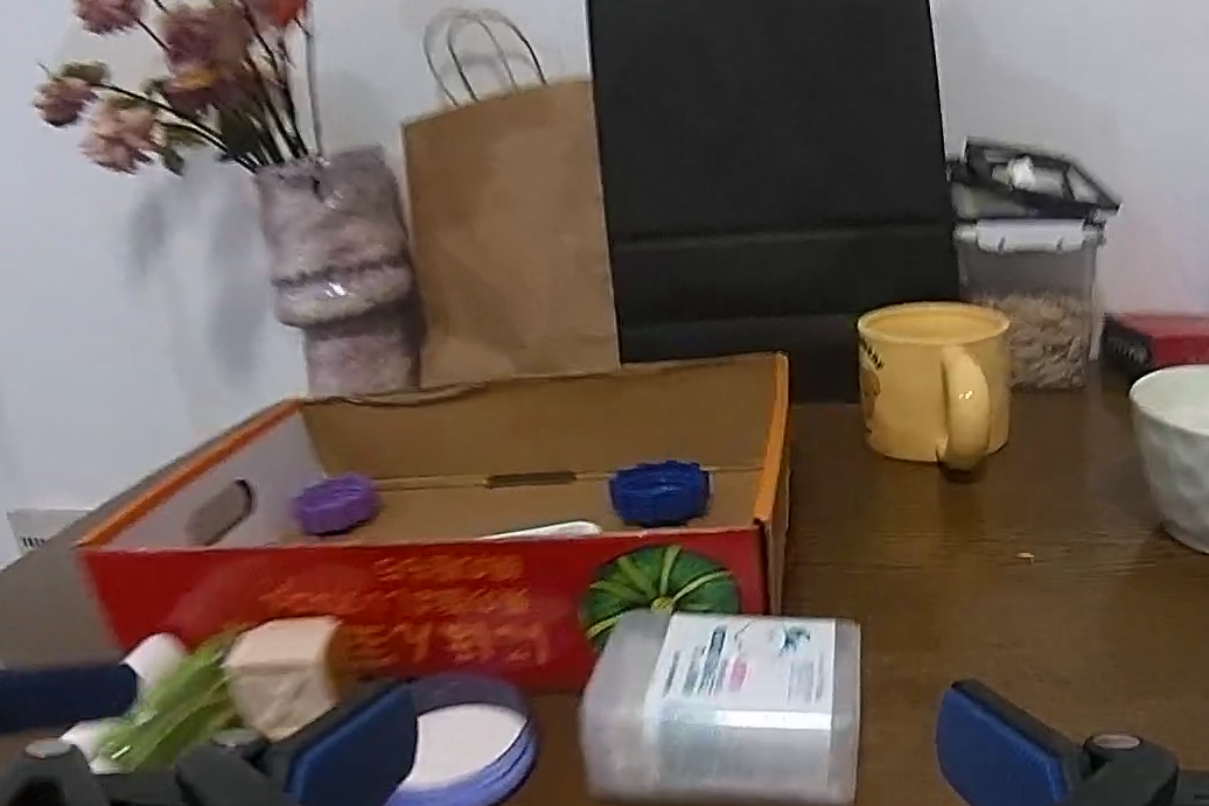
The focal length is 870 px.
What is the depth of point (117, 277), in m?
0.89
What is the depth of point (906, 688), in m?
0.31
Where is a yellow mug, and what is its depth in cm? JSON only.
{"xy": [937, 397], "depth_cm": 47.3}
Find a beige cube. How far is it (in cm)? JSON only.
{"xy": [284, 671], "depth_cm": 29.6}
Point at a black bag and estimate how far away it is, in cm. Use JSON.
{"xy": [774, 158], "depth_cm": 56.9}
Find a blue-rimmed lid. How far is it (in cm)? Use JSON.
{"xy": [465, 747], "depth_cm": 28.8}
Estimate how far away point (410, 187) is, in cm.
72.3
